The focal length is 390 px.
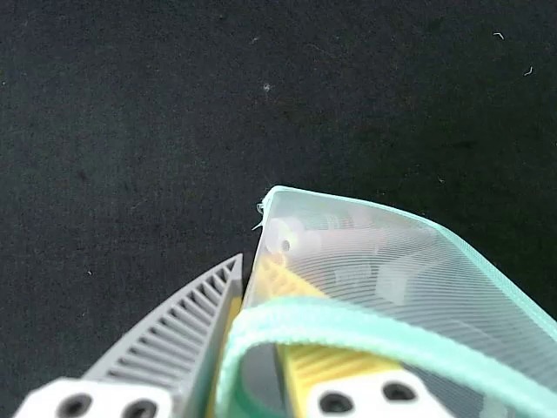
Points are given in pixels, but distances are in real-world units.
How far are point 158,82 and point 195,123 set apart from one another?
0.036 meters

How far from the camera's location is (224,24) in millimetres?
255

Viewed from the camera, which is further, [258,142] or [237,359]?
[258,142]

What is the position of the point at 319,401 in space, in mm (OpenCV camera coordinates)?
(9, 35, 70)

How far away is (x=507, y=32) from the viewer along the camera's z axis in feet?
0.823

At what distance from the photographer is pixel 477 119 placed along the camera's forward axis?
0.810 feet

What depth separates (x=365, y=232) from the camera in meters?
0.219

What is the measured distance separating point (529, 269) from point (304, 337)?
0.217 m

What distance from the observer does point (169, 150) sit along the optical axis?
0.818ft

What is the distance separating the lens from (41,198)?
24.9cm

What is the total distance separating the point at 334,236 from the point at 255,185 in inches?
2.43

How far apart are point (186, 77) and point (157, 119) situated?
0.032 meters

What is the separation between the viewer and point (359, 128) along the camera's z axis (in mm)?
248

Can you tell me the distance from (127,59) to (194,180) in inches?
3.52

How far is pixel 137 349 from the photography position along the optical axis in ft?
0.273

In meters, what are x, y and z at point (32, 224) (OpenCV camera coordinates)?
(-0.148, 0.013, 0.248)

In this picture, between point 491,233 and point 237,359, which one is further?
point 491,233

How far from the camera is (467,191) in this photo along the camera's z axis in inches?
9.61

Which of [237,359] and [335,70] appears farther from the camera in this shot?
[335,70]

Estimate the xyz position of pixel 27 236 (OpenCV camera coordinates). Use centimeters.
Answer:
(-15.1, 2.0, 24.8)

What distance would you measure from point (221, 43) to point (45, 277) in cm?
18.3
